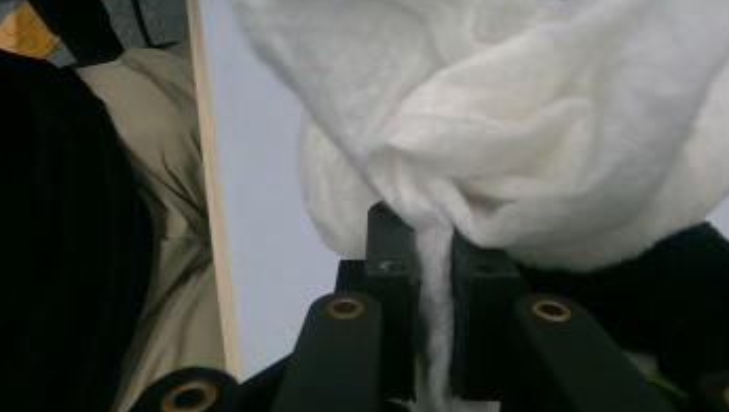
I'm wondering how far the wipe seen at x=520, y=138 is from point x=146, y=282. About 0.336m.
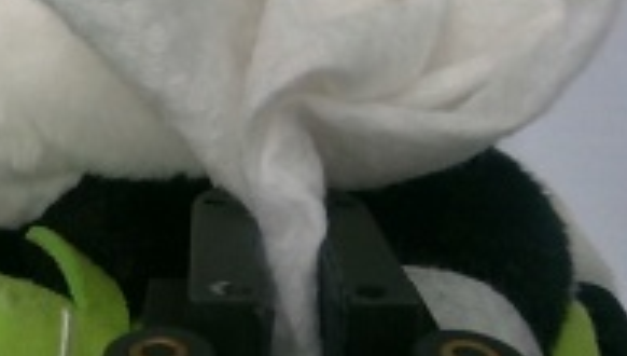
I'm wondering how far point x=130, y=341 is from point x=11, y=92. About 0.047m.
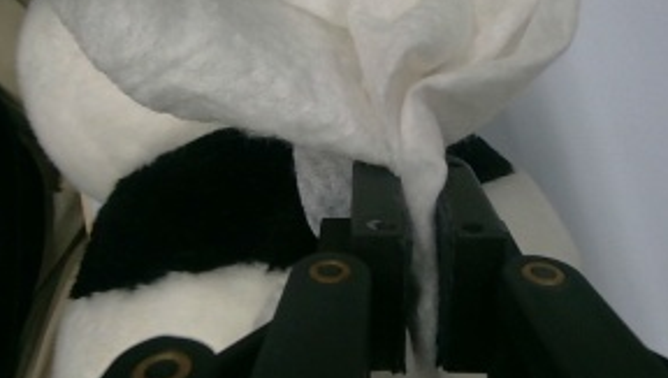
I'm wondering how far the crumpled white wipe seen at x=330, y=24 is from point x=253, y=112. About 0.036m.
